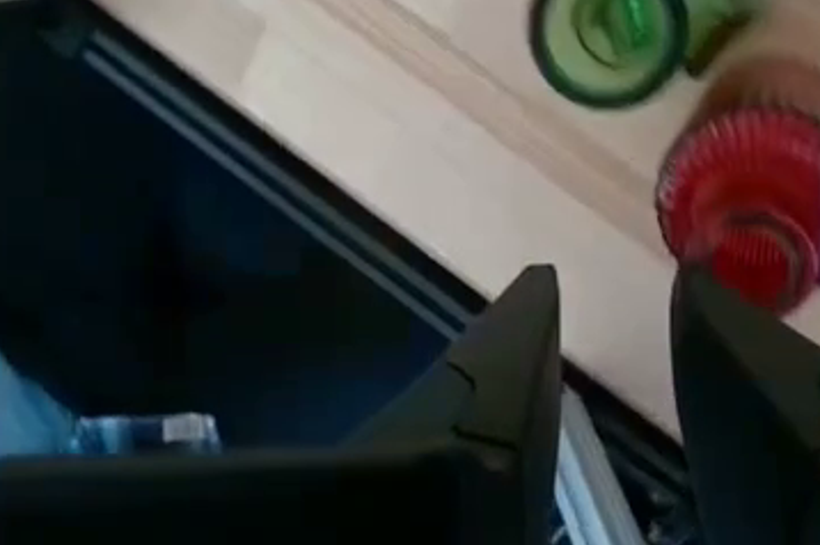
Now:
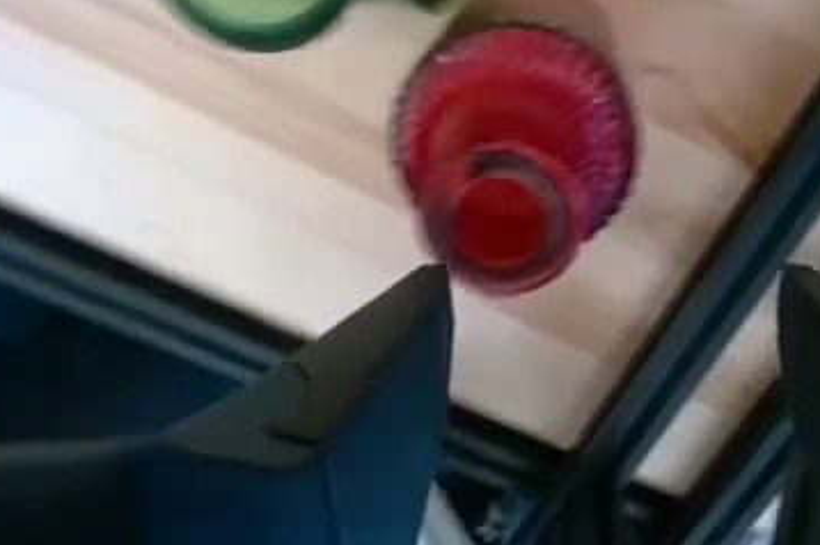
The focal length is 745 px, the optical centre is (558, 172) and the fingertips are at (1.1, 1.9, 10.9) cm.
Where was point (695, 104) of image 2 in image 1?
out of view
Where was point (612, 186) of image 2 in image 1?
out of view
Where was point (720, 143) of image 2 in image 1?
out of view
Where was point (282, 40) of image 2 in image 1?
[604, 103]
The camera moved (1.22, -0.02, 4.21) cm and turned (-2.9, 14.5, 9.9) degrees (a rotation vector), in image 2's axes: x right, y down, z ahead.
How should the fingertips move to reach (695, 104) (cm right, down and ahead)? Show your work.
Match in image 1: out of view, so can't triangulate
Depth by eye ≈ 25.8 cm
Right of the camera = (x - centre x) * depth / focal length = (695 - 558) * 25.8 / 745 = 4.7 cm
Down from the camera = (y - centre y) * depth / focal length = (104 - 172) * 25.8 / 745 = -2.4 cm
From the fingertips = (right, down, depth) - fingertips = (4.7, -2.4, 25.8) - (1.1, 1.9, 10.9) = (3.6, -4.3, 14.9) cm
Between the fingers? no
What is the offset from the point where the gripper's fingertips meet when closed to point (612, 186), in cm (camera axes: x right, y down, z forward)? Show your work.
Match in image 1: out of view, so can't triangulate
Depth by eye ≈ 16.7 cm
Right of the camera = (x - centre x) * depth / focal length = (612 - 558) * 16.7 / 745 = 1.2 cm
Down from the camera = (y - centre y) * depth / focal length = (186 - 172) * 16.7 / 745 = 0.3 cm
From the fingertips = (right, down, depth) - fingertips = (1.2, 0.3, 16.7) - (1.1, 1.9, 10.9) = (0.1, -1.6, 5.8) cm
Between the fingers? no
